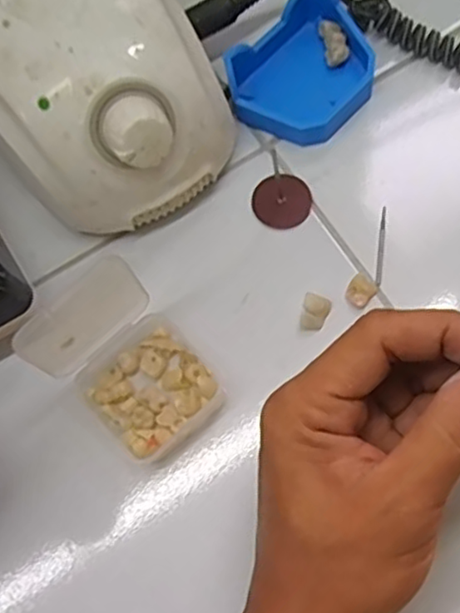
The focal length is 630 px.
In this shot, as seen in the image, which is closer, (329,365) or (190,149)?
(329,365)

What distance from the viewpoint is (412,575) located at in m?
0.20

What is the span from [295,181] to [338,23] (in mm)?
94

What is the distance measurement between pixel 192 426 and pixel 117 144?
0.13 meters

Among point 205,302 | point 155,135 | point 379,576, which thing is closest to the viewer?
point 379,576

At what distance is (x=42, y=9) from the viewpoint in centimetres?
29.2

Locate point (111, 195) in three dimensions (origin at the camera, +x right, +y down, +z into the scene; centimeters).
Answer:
(-5.3, -5.0, 31.3)

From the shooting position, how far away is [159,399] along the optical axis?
0.999 ft

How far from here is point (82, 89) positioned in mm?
287

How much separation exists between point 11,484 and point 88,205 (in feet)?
0.48

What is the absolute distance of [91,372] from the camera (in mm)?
312

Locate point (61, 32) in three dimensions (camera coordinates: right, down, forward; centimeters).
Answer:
(-6.8, -11.2, 29.0)

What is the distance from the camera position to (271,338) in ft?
1.03

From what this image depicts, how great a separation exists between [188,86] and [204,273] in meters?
0.09

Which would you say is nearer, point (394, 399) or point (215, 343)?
point (394, 399)

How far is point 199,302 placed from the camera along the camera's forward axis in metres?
0.32

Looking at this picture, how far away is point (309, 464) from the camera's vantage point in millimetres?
217

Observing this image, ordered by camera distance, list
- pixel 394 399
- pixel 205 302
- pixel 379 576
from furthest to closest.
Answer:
pixel 205 302 → pixel 394 399 → pixel 379 576

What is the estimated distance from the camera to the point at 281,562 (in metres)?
0.22

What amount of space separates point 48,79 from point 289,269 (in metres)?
0.13

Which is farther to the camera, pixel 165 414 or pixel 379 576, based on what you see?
pixel 165 414

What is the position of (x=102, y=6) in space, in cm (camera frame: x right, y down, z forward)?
(-5.1, -12.5, 29.3)

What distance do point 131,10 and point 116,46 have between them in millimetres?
19
